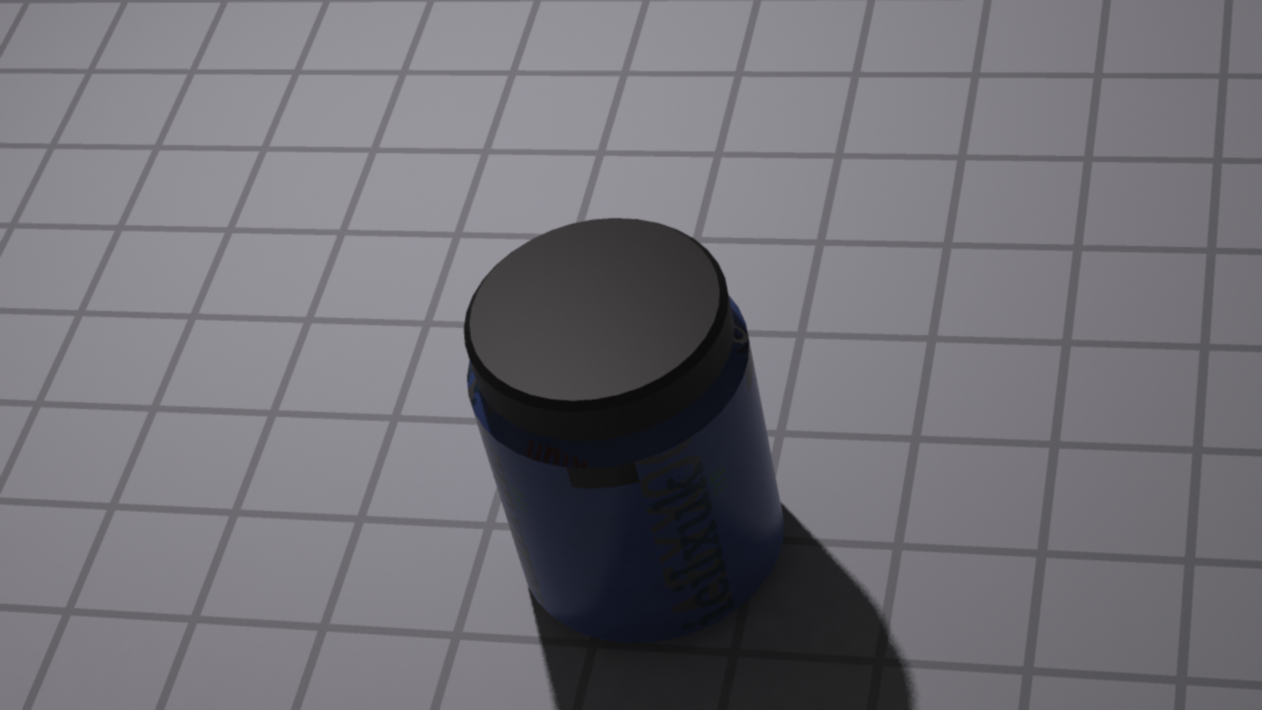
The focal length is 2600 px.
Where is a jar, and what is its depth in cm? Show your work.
Position in the image: (625, 429)
Endpoints: (579, 222), (663, 639)
Apparent size = sqrt((663 - 579)**2 + (639 - 222)**2) = 425 px
Physical size ~ 11.6 cm
Distance = focal length * physical size / apparent size = 2600 * 11.6 / 425 = 71.0 cm
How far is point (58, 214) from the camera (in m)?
0.882
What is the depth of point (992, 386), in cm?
75.8
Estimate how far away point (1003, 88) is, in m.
0.846
